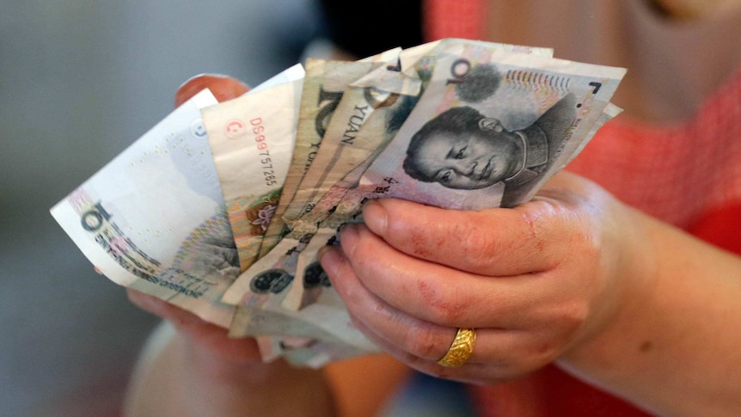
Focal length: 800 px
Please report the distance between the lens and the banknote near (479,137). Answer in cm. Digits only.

30.3

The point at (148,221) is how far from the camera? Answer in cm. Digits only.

31.8

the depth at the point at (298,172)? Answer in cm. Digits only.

30.4

